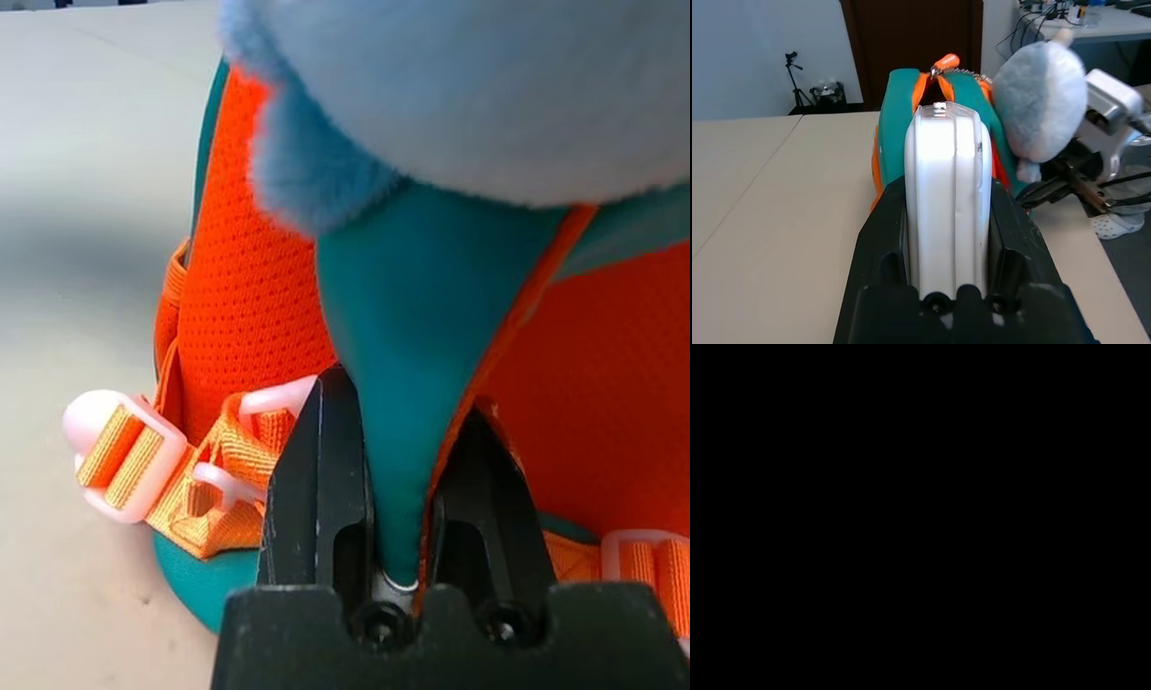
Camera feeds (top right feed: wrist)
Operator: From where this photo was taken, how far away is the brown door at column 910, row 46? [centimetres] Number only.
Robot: 219.2
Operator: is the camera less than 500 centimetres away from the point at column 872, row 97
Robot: yes
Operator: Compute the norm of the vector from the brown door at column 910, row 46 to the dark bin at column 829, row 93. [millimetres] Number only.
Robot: 750
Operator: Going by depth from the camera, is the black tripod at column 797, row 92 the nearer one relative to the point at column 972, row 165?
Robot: no
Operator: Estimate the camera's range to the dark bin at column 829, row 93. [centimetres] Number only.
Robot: 225.8
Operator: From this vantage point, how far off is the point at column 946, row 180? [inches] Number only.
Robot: 3.5
